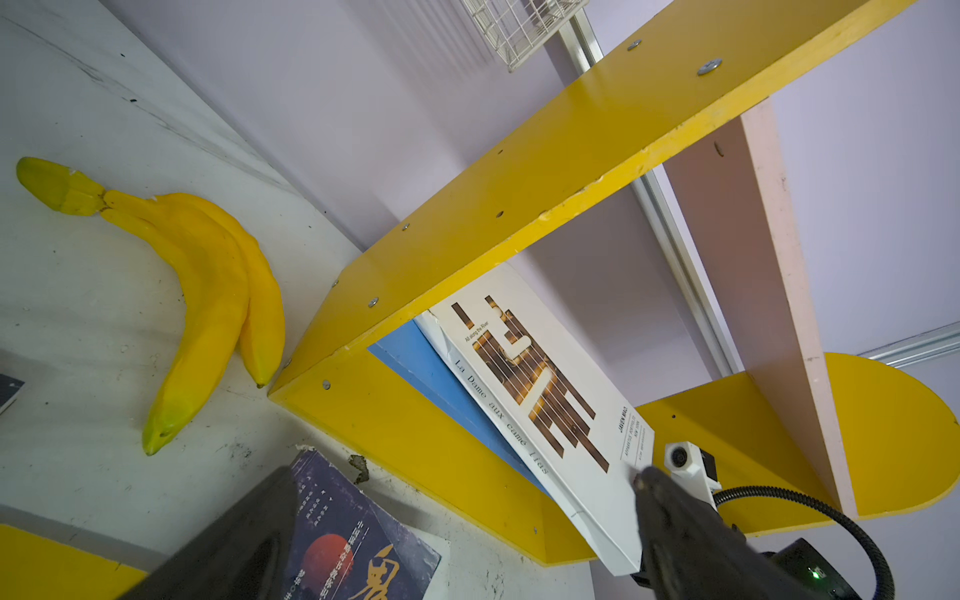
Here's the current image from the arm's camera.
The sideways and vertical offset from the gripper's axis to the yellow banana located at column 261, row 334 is 18 cm to the left and 7 cm down.
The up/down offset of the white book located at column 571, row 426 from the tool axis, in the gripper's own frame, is 18 cm down.
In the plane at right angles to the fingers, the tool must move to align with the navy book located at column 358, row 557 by 9 cm to the left and 21 cm down.
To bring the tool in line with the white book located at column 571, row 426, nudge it right.
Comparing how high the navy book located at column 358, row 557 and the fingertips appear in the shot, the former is lower.
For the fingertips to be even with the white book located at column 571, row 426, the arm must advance 19 cm.
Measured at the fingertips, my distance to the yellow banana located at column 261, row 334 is 26 cm.
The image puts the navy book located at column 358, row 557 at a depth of 27 cm.
